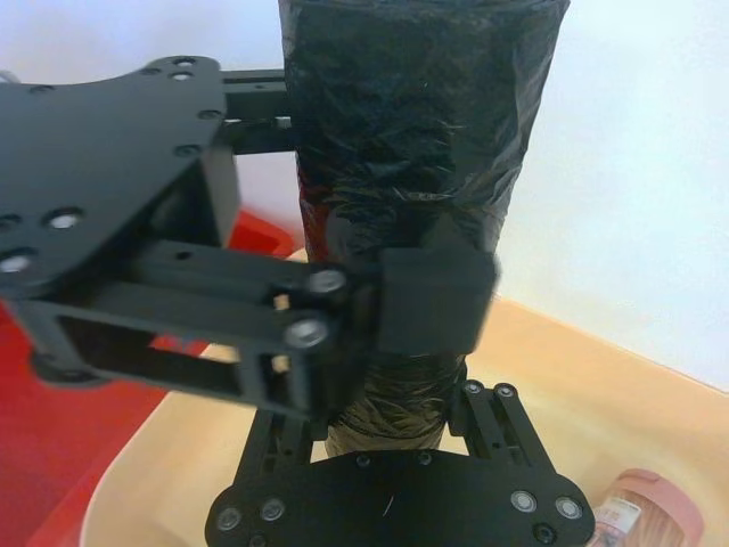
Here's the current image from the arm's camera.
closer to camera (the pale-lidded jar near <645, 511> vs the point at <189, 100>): The point at <189, 100>
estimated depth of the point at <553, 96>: 214 mm
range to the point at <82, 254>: 63 mm
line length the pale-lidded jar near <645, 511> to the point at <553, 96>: 244 mm
